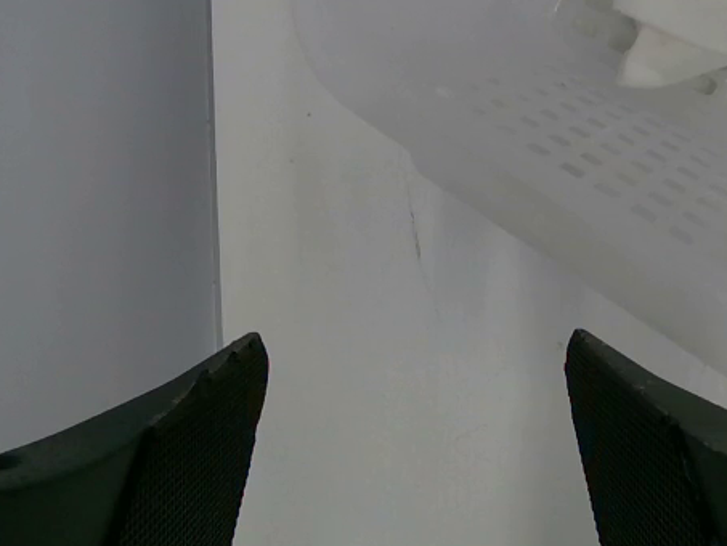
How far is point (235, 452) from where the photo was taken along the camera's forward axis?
128 millimetres

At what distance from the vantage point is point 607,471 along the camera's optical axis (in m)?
0.114

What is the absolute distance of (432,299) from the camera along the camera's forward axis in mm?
287

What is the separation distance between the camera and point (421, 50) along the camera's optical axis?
18.4cm

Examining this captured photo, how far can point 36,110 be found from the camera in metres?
0.326

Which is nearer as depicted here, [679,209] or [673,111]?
[679,209]

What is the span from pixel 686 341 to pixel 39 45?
1.068 feet

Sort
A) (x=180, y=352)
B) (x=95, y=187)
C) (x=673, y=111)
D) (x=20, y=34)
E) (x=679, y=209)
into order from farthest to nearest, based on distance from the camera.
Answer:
(x=180, y=352), (x=95, y=187), (x=20, y=34), (x=673, y=111), (x=679, y=209)

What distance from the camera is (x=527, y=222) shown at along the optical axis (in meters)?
0.148

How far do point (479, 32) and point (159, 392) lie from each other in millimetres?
160

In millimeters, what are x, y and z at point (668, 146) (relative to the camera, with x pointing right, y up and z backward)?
(94, 39, -184)

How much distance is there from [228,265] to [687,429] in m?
0.305

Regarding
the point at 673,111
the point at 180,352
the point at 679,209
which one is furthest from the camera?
the point at 180,352

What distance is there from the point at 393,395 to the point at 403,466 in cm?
3.7

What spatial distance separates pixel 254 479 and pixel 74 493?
0.321m

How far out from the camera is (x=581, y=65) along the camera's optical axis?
225mm

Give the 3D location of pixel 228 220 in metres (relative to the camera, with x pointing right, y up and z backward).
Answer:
(-0.074, 0.029, -0.358)

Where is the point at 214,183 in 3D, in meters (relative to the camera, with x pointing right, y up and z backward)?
(-0.084, 0.051, -0.365)

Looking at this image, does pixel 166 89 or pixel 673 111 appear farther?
pixel 166 89

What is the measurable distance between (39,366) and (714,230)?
12.91 inches

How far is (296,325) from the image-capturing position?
33.8 cm

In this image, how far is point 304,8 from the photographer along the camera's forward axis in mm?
170

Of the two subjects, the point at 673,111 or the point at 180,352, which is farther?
the point at 180,352
